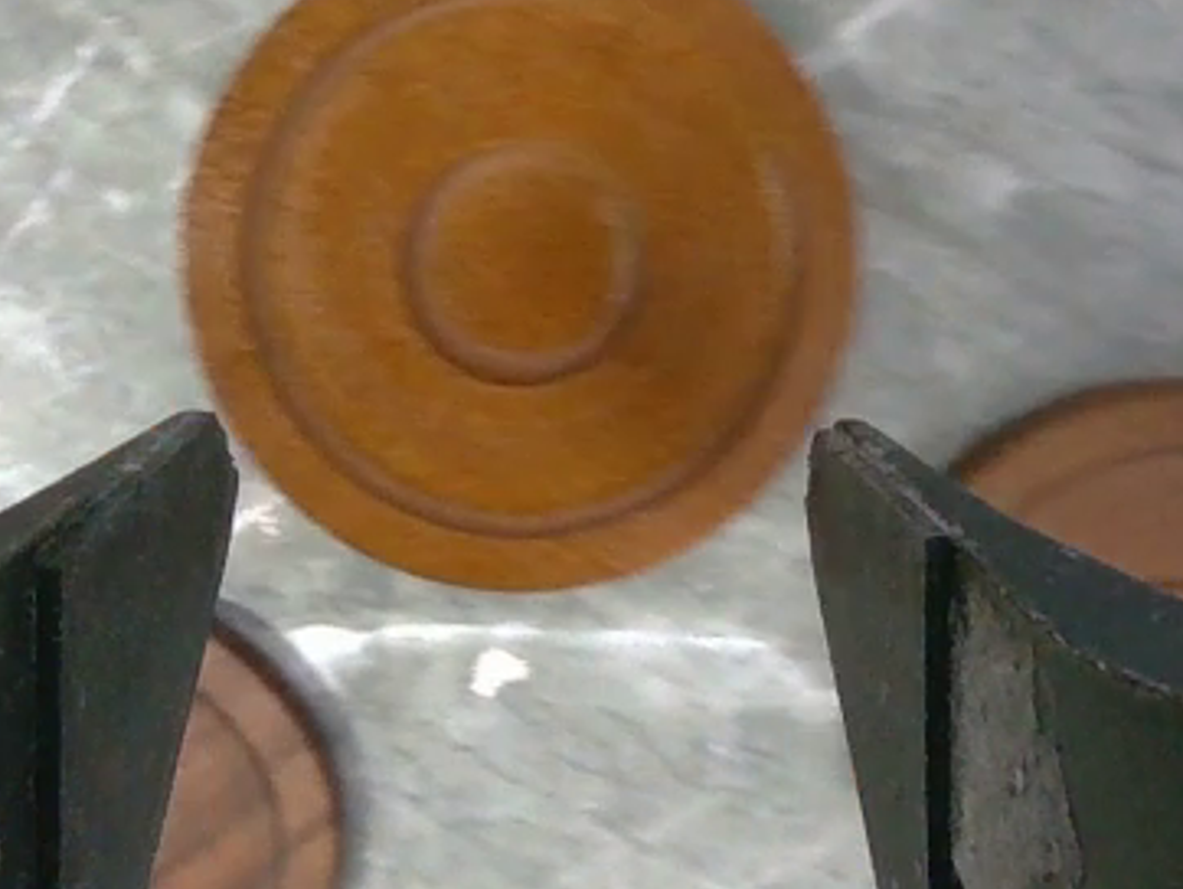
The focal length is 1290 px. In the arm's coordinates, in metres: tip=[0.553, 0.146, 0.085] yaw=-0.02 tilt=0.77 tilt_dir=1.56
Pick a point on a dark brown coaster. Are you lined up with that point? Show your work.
Dark brown coaster: at (524, 220)
Spot straight below the gripper: (551, 345)
Error right in the picture ≈ -0.004 m
Error up in the picture ≈ 0.021 m
Picture right, in the arm's axes = (cos(yaw), sin(yaw)) = (cos(-0.02), sin(-0.02)) = (1.000, -0.020)
Picture up, in the arm's axes = (-sin(yaw), cos(yaw)) = (0.020, 1.000)
Move = error right * picture right + error up * picture up = -0.004 * (1.000, -0.020) + 0.021 * (0.020, 1.000) = (-0.004, 0.021) m
Target = tip + move = (0.553, 0.146) + (-0.004, 0.021) = (0.549, 0.167) m
Length of the move = sqrt((-0.004)^2 + 0.021^2) = 0.021 m
Lined up (within 0.02 m)? 0.021 >= 0.02, so no
